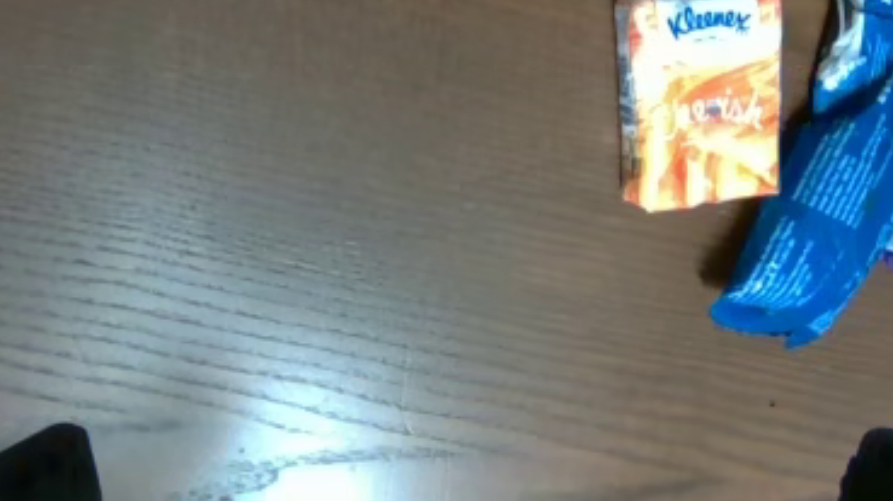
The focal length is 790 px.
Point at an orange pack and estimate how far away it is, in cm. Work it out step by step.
Location: (698, 37)
Edge pixels: (621, 102), (778, 95)
Apparent size = sqrt((778 - 621)^2 + (102 - 95)^2) = 157 px
Real size ≈ 5.5 cm
Distance from the camera = focal length * real size / apparent size = 790 * 5.5 / 157 = 27.7 cm
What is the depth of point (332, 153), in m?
0.28
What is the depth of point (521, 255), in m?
0.30
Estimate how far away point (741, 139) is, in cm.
27.2
